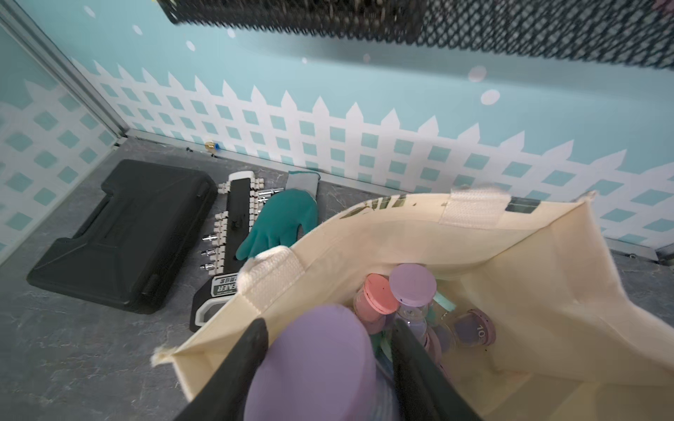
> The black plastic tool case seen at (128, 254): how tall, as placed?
2.7 inches
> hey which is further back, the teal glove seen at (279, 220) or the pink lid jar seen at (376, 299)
the teal glove
